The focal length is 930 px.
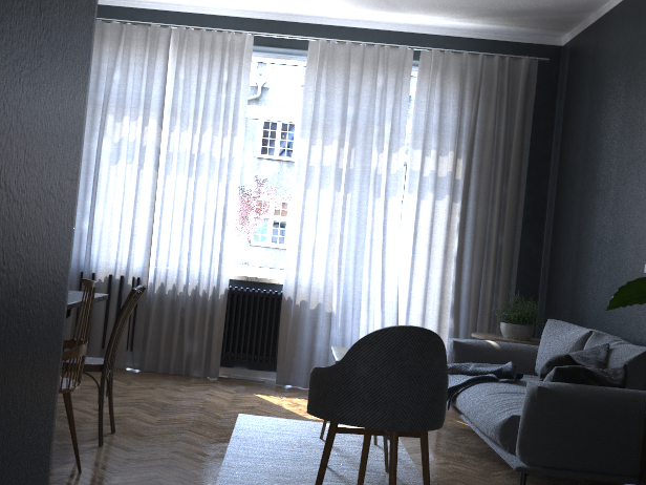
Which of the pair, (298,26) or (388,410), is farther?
(298,26)

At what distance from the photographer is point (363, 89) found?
24.5ft

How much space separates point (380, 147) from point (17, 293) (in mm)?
5902

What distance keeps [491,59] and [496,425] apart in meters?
3.76

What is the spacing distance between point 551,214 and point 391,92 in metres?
1.60

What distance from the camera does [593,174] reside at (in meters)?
6.58

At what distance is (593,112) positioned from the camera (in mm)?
6718

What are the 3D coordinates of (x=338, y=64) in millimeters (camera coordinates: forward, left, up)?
(7450, -119, 1423)

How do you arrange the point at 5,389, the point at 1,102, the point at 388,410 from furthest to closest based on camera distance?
the point at 388,410
the point at 5,389
the point at 1,102

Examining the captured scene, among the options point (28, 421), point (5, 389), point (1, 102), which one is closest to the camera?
point (1, 102)

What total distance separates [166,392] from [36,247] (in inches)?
194

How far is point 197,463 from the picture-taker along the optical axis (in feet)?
14.8

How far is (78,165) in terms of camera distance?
78.4 inches

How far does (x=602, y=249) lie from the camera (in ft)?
20.5

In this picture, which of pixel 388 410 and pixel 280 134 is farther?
pixel 280 134

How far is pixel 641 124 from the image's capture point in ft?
18.9

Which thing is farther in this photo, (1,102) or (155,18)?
(155,18)

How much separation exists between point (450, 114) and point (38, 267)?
6.02m

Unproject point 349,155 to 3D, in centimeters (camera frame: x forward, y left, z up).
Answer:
(740, -21, 69)

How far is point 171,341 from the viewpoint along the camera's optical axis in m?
7.38

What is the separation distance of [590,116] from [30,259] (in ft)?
18.7

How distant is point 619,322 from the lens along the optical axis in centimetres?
580

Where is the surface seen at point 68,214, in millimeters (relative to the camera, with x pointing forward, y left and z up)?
(1950, 542, 59)
